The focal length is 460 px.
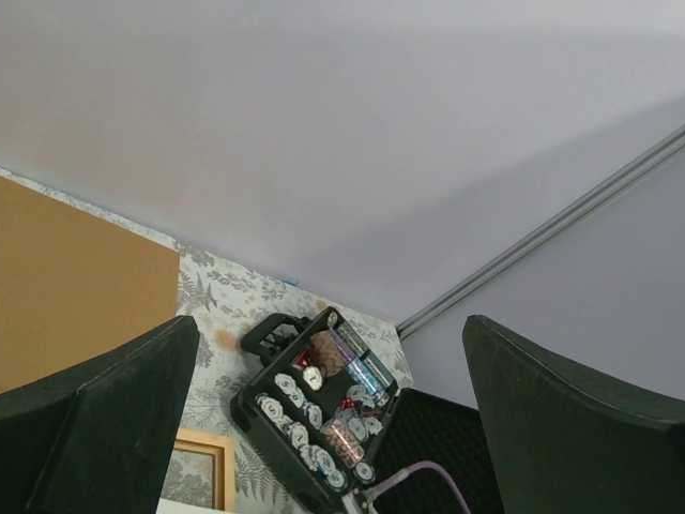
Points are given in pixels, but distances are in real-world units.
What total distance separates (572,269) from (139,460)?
997 mm

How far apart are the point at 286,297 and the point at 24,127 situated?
501 mm

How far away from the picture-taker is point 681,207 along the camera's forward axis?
85.2 cm

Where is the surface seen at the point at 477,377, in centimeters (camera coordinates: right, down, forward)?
(4.0, 3.6, 13.6)

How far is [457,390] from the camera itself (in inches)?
41.10

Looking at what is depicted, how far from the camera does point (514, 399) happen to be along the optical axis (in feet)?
0.356

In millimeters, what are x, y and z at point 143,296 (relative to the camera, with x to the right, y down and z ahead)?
(-286, 56, 657)

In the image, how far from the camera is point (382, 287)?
3.421ft

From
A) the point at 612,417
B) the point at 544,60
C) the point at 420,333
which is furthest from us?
the point at 420,333

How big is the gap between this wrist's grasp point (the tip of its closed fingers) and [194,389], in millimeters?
542

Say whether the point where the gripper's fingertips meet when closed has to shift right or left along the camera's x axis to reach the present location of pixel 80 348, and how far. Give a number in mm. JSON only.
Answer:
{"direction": "left", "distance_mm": 311}

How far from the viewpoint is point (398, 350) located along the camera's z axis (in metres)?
1.103

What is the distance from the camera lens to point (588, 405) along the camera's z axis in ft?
0.253

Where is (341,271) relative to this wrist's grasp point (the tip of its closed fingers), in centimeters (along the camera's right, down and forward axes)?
(0.2, 1.0, 81.4)

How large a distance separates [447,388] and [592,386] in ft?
3.388

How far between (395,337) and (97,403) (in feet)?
3.521

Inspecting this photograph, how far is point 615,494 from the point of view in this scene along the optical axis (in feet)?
0.227

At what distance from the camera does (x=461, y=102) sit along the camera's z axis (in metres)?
0.716

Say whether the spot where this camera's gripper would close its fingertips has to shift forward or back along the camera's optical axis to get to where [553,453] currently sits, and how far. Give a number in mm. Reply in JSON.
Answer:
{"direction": "back", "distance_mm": 60}

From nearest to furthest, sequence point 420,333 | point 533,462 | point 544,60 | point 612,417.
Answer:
point 612,417 → point 533,462 → point 544,60 → point 420,333

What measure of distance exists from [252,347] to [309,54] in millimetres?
438

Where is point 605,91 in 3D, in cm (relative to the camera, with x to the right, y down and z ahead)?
(43.9, -27.6, 76.8)

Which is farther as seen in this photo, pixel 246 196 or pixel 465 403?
pixel 465 403

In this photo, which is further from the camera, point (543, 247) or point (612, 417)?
point (543, 247)

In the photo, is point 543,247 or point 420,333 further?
point 420,333

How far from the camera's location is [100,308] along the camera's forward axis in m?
0.595

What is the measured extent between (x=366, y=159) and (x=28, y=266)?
19.71 inches
